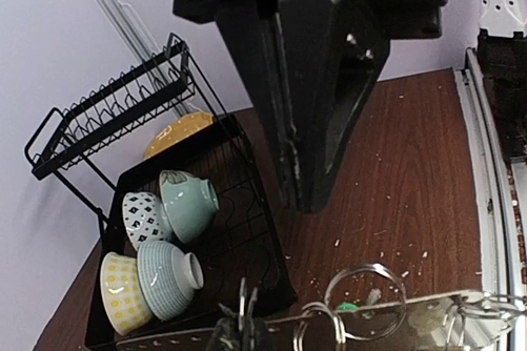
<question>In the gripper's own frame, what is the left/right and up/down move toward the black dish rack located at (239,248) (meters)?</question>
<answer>The gripper should go 0.005 m to the left and 0.252 m down.</answer>
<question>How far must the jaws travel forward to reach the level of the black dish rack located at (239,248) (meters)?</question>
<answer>0.333 m ahead.</answer>
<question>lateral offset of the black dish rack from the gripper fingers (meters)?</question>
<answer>Close to 0.005 m to the left.</answer>
